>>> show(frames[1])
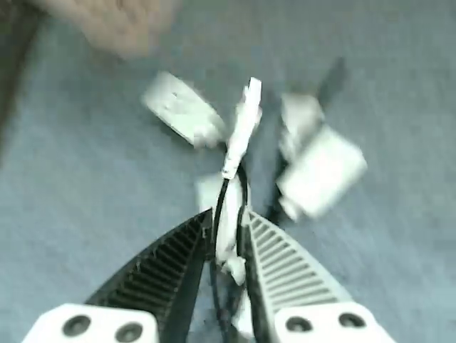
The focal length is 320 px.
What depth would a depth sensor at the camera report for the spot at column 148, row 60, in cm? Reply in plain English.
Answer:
The camera is 24.2 cm from the spot at column 148, row 60.
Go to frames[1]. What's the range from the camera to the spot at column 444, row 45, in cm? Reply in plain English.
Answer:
I'd estimate 19.6 cm.
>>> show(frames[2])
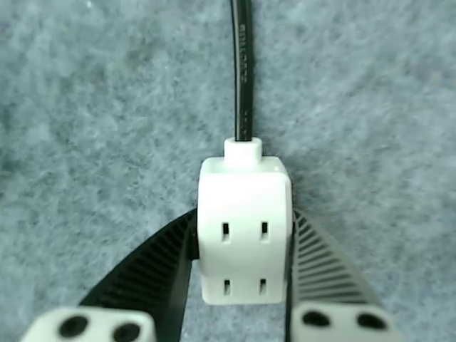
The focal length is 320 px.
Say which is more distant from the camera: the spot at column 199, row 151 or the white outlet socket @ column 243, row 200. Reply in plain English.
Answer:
That's the spot at column 199, row 151.
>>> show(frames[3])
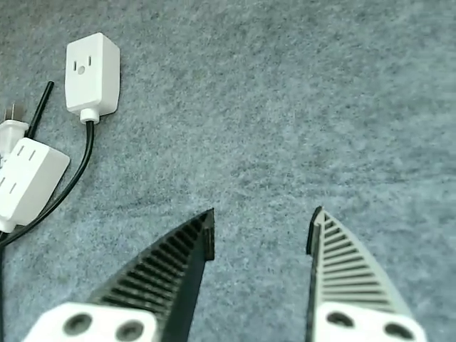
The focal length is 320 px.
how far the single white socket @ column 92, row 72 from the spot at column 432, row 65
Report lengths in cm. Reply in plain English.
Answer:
About 18.4 cm, straight-line.
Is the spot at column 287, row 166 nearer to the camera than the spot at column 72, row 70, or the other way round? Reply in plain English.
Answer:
The spot at column 287, row 166, it seems.
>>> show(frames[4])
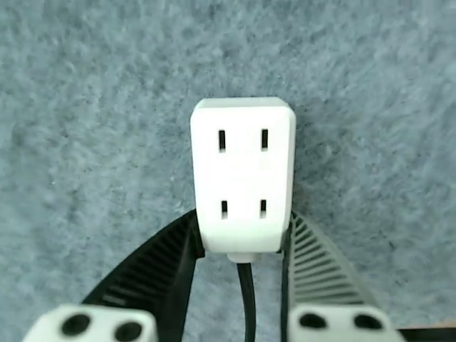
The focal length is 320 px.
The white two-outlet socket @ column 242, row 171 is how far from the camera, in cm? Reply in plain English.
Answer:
That's 10.5 cm.
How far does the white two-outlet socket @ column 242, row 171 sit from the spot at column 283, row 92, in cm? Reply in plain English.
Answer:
Around 4.5 cm.
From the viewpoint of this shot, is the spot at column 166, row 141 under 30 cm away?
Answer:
yes
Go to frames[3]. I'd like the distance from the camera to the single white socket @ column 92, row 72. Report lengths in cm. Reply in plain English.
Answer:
That's 19.8 cm.
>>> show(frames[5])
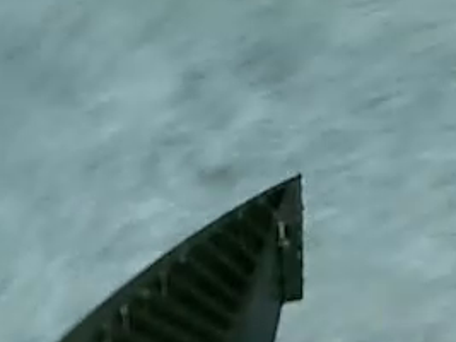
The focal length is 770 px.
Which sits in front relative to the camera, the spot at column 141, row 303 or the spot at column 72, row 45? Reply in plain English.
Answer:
It's the spot at column 141, row 303.
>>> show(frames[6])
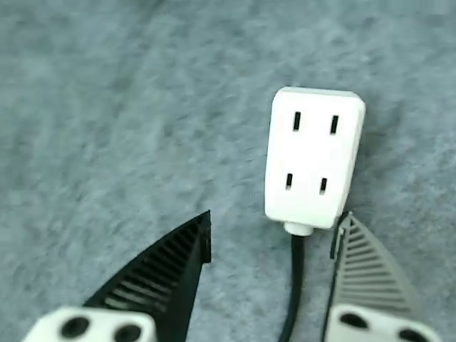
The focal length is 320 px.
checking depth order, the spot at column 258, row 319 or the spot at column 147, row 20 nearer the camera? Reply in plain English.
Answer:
It looks like the spot at column 147, row 20 is nearer.
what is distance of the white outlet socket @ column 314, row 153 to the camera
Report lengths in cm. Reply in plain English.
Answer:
Maybe 12.0 cm.
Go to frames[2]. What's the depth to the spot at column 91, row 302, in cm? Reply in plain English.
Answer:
Depth: 8.0 cm.
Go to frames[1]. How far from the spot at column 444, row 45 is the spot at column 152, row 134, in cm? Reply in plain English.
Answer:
That's roughly 19.7 cm.
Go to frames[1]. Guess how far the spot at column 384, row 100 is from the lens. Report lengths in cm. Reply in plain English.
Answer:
Looks like 20.2 cm.
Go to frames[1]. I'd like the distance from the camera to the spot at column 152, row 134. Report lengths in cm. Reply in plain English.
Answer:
I'd estimate 23.6 cm.
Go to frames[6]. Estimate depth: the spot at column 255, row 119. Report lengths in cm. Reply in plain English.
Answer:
I'd say 12.8 cm.
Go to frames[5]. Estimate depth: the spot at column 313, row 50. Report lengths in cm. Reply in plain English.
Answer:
About 14.0 cm.
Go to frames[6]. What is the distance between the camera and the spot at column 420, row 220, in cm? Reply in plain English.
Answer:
13.3 cm or so.
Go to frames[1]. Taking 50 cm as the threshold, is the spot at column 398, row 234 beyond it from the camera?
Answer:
no
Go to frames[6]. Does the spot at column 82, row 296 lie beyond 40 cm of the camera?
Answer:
no
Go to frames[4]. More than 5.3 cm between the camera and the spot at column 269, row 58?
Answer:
yes
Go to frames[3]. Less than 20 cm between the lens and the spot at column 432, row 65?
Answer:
yes
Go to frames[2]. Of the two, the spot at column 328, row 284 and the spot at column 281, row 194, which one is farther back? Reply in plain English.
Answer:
Farther: the spot at column 281, row 194
